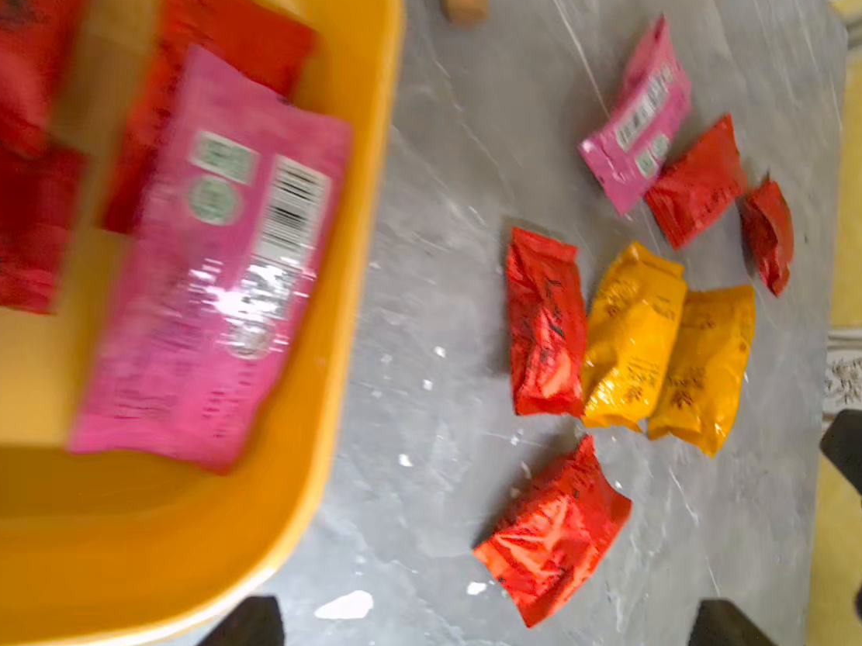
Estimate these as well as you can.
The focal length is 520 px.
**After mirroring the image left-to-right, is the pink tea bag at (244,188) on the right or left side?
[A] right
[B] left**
A

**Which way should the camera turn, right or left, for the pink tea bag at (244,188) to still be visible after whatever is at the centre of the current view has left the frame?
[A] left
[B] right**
A

